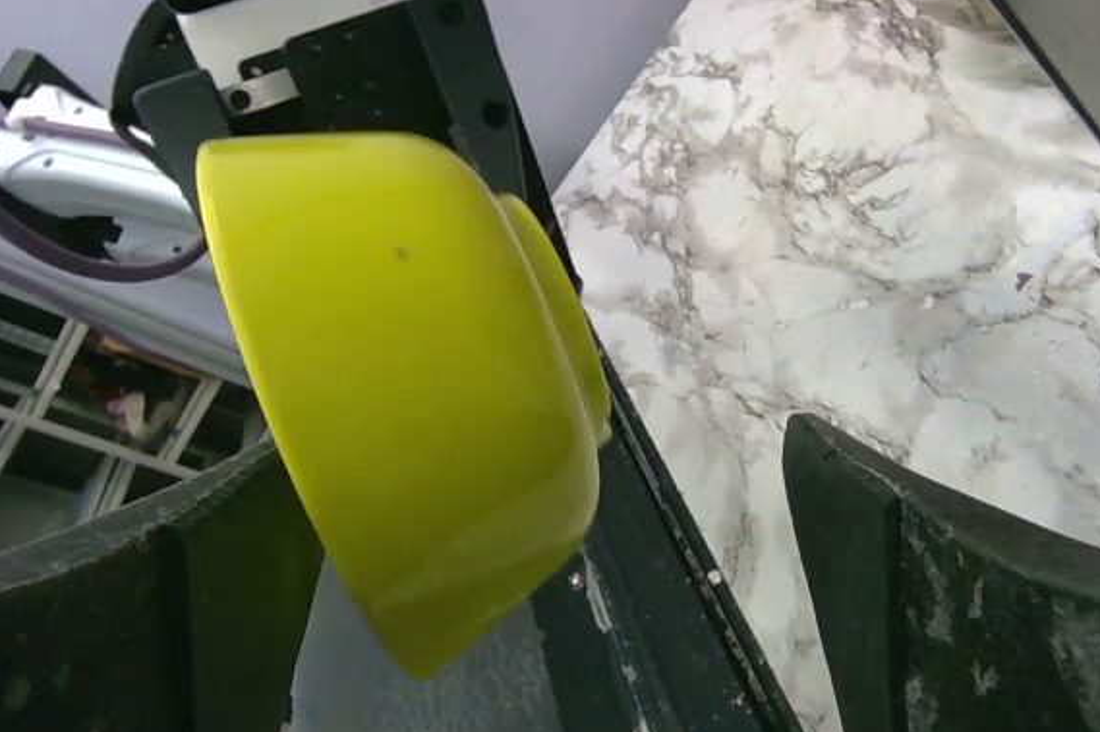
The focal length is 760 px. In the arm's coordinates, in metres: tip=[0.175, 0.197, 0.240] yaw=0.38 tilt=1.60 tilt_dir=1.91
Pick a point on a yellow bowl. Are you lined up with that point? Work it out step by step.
Yellow bowl: at (414, 335)
Spot straight below the gripper: (1083, 679)
Error right in the picture ≈ 0.019 m (as if seen from straight overhead; perspective puts the point's pixel left of the landing spot)
Error up in the picture ≈ -0.014 m (as if seen from straight overhead; perspective puts the point's pixel above the landing spot)
Picture right, in the arm's axes = (cos(yaw), sin(yaw)) = (cos(0.38), sin(0.38)) = (0.929, 0.371)
Picture up, in the arm's axes = (-sin(yaw), cos(yaw)) = (-0.371, 0.929)
Move = error right × picture right + error up × picture up = 0.019 × (0.929, 0.371) + (-0.014) × (-0.371, 0.929) = (0.023, -0.006) m
Goal = tip + move = (0.175, 0.197) + (0.023, -0.006) = (0.198, 0.191) m
Distance to move = √(0.023² + (-0.006)²) = 0.024 m
Lined up (within 0.02 m)? 0.024 ≥ 0.02, so no
